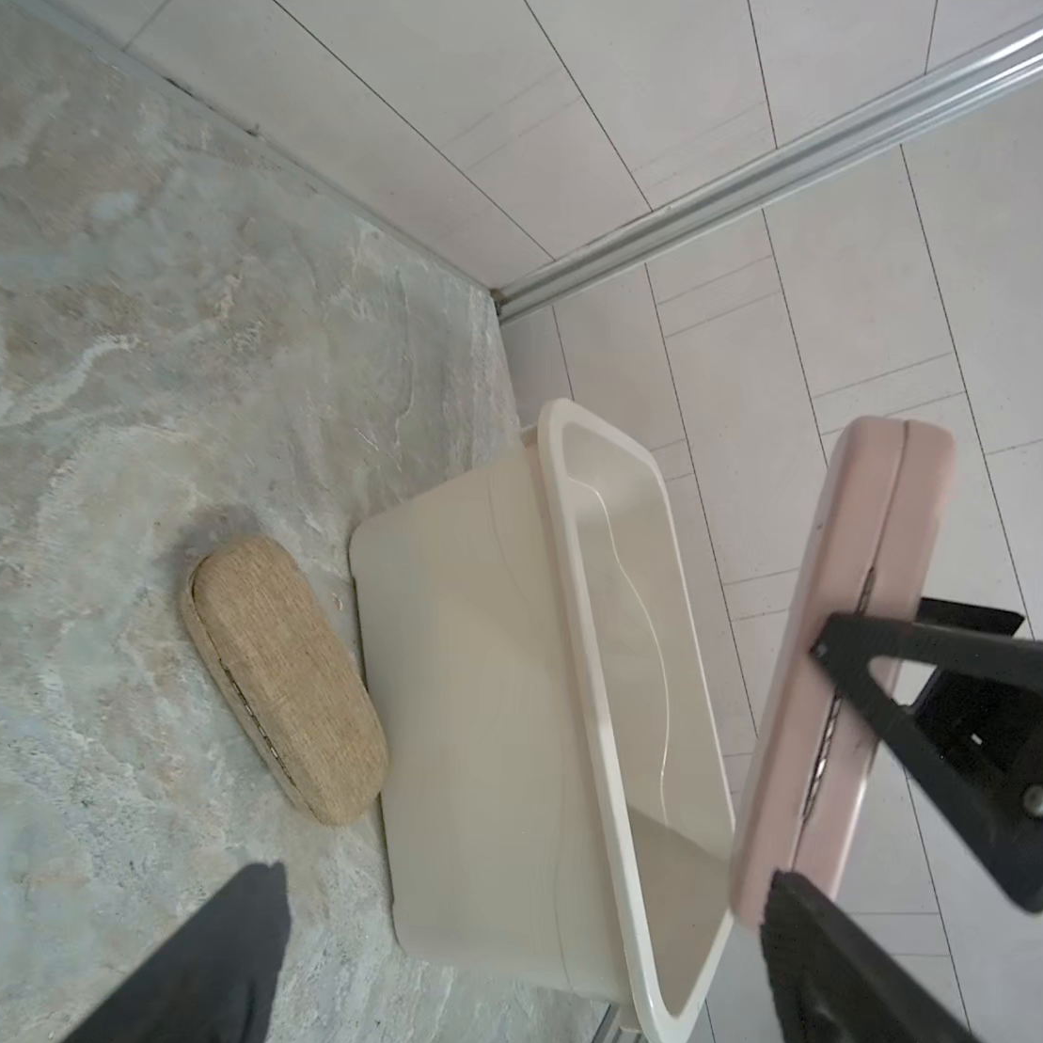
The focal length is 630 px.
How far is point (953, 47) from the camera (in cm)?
53.1
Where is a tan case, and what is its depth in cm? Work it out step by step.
Location: (274, 654)
Opposite edges: (214, 552), (365, 810)
Size in pixels = √((365 − 214)² + (810 − 552)²) = 299 px
True size ≈ 15.6 cm
Distance = focal length × true size ÷ size in pixels = 630 × 15.6 ÷ 299 = 32.9 cm
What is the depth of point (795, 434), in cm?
66.1
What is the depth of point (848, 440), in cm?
21.6
